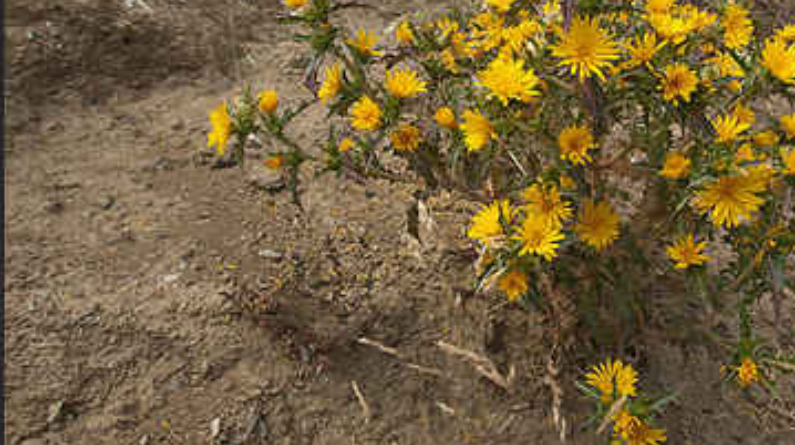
the yellow flower head at x=508, y=80 camera range: 41.5 cm
longest extent of the yellow flower at x=731, y=198: 4.3 cm
grip width for the yellow flower head at x=508, y=80: 3.6 cm
